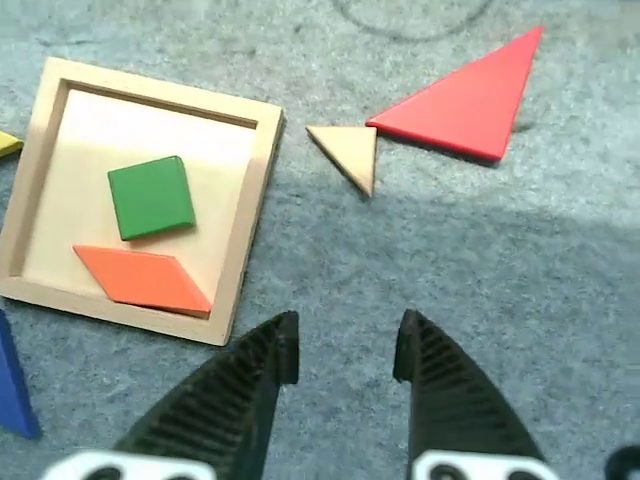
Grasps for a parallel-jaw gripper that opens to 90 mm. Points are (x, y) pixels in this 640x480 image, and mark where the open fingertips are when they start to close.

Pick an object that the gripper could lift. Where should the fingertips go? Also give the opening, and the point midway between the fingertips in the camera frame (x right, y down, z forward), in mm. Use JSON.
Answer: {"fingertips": [[411, 57], [472, 197]], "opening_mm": 76, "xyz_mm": [54, -56, 224]}

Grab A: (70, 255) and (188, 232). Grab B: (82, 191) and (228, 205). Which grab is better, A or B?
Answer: B

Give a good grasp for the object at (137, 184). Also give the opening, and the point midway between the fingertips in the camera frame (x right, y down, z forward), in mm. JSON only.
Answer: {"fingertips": [[96, 214], [212, 185]], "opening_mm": 59, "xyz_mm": [-88, -20, 224]}

